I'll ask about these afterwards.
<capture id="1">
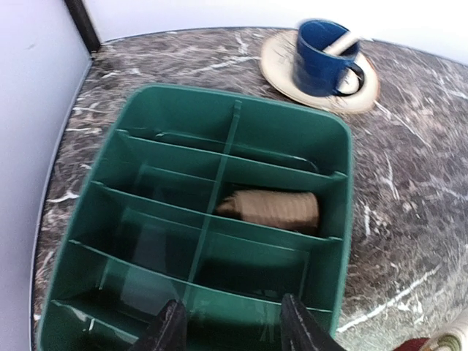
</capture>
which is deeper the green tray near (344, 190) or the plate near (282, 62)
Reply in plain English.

The plate is the more distant one.

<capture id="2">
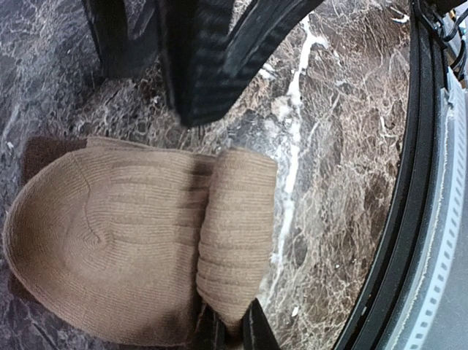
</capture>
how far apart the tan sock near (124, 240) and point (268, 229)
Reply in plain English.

Somewhere around 51mm.

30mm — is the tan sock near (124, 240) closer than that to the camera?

no

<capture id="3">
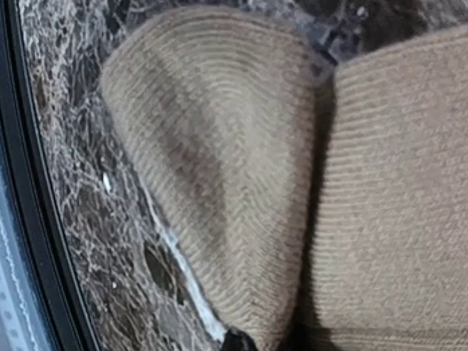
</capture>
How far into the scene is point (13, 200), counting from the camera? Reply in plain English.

It's roughly 202mm from the lens.

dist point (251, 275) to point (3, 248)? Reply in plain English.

Just about 186mm.

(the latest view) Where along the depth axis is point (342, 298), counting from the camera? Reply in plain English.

Point (342, 298) sits about 73mm away.

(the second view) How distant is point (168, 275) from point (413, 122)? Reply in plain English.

Around 204mm.

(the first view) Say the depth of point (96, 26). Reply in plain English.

Depth: 418mm.

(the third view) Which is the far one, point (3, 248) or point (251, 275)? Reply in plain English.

Looks like point (3, 248).

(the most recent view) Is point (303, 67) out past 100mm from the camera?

no

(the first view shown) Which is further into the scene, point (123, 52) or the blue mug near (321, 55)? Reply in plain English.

Probably point (123, 52).

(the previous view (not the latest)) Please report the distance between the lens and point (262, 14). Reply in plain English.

I'd estimate 48mm.

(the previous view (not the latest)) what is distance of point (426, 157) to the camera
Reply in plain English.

It's 164mm away.

